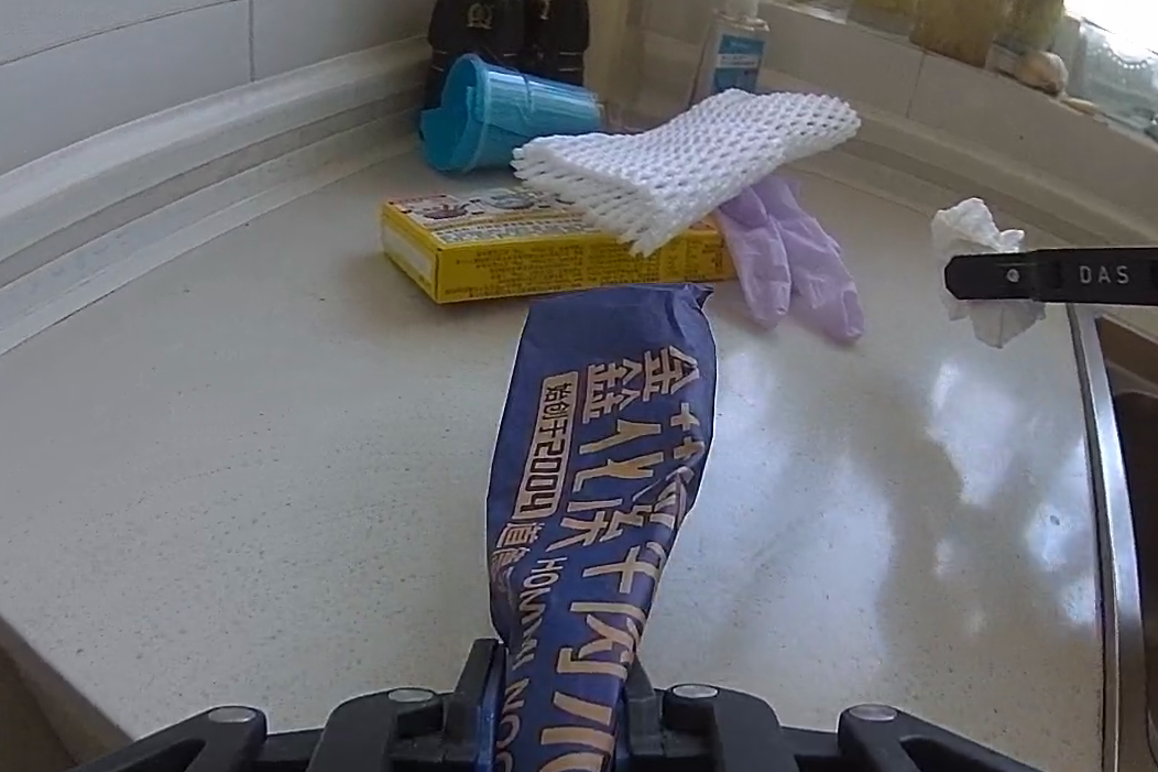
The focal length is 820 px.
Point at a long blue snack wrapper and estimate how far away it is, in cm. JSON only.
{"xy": [602, 447], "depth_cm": 13.3}
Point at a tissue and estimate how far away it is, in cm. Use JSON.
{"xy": [976, 232], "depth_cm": 27.9}
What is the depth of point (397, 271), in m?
0.335
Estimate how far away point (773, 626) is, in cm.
20.7
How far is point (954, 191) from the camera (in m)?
0.499
